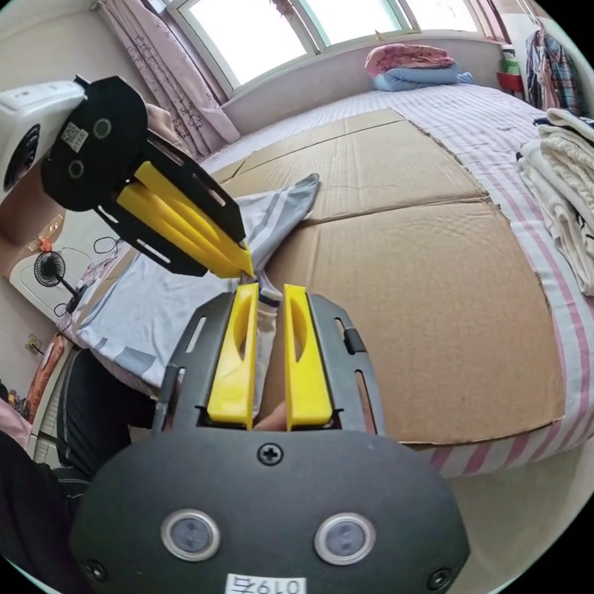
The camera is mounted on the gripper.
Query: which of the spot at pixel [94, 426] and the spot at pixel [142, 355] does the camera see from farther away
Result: the spot at pixel [94, 426]
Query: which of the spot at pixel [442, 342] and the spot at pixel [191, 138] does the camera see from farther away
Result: the spot at pixel [191, 138]
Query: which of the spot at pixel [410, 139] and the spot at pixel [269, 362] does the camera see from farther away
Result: the spot at pixel [410, 139]
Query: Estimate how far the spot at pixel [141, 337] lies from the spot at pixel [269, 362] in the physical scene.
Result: 43 centimetres
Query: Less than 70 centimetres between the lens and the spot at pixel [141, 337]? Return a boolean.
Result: true
